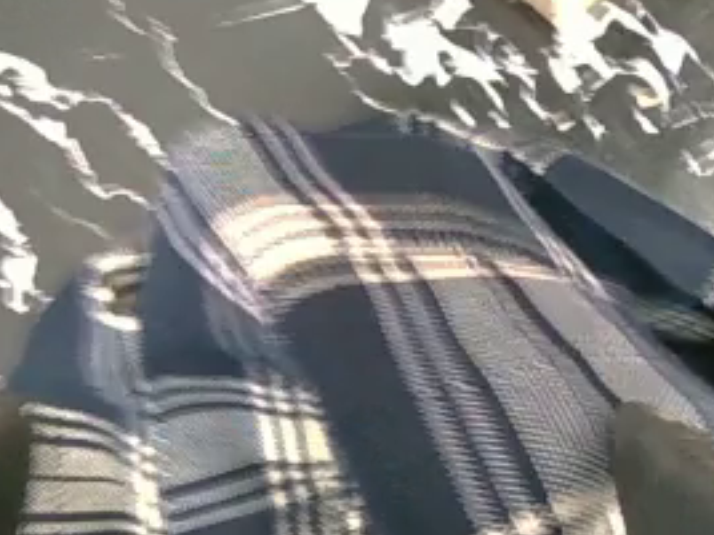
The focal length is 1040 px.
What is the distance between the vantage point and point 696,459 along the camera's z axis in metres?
0.125

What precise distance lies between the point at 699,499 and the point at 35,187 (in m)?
0.331

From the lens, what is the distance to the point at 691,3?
0.339 meters

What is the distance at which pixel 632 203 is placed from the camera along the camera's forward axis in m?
0.238

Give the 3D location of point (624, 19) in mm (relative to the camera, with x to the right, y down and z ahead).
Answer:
(88, -81, 344)

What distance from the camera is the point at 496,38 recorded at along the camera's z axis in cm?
35.5

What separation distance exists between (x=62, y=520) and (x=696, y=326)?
6.44 inches

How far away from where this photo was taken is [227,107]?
1.249 ft

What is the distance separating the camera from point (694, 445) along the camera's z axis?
129mm

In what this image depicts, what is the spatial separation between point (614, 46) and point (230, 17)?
13.7 centimetres

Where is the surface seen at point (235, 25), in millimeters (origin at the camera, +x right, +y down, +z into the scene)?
(-44, -88, 380)

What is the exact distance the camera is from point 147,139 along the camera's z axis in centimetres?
38.9

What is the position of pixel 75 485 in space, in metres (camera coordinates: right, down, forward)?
(-0.073, 0.056, 0.266)

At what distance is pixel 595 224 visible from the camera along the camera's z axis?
0.234m

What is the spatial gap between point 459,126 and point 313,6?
0.227ft

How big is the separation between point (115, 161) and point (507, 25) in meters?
0.153

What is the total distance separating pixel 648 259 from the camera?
0.760ft
